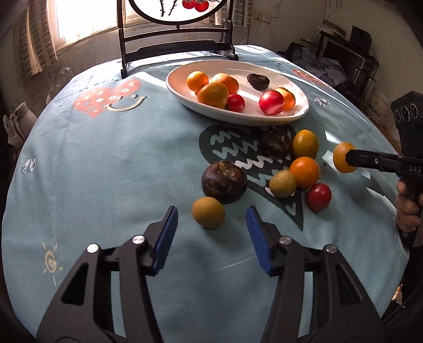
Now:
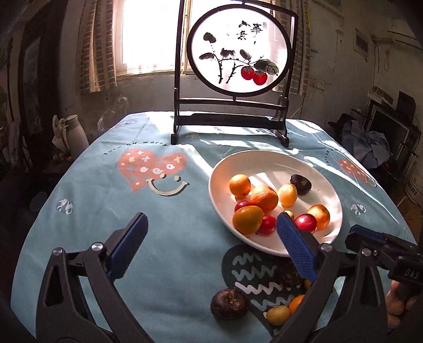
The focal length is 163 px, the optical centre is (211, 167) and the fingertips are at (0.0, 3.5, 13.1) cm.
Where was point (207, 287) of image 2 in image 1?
[191, 173]
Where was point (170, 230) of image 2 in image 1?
[136, 133]
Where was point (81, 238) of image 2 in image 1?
[48, 183]
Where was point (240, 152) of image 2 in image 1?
[191, 62]
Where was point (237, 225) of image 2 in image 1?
[204, 100]
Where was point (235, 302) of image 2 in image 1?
[229, 173]
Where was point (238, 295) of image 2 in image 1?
[230, 165]
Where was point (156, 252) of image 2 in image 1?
[125, 156]
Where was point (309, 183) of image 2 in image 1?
[267, 79]
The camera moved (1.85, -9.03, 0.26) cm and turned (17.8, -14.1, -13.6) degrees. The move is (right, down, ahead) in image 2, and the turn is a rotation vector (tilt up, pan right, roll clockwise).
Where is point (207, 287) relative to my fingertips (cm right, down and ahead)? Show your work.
In image 1: (191, 173)
Lens distortion: too large to triangulate
Estimated depth ≈ 15.8 cm
Right of the camera ≈ -0.5 cm
Down from the camera ≈ 14.7 cm
Offset = (right, down, depth) − fingertips = (-0.5, 14.7, 15.8) − (0.0, 3.5, 13.1) = (-0.5, 11.2, 2.7) cm
Would the fingertips close on that exact spot? no
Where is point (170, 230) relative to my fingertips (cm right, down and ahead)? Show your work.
In image 1: (136, 133)
Lens distortion: too large to triangulate
Estimated depth ≈ 22.2 cm
Right of the camera ≈ -6.1 cm
Down from the camera ≈ 9.3 cm
Offset = (right, down, depth) − fingertips = (-6.1, 9.3, 22.2) − (0.0, 3.5, 13.1) = (-6.1, 5.8, 9.1) cm
Would the fingertips close on that exact spot? no
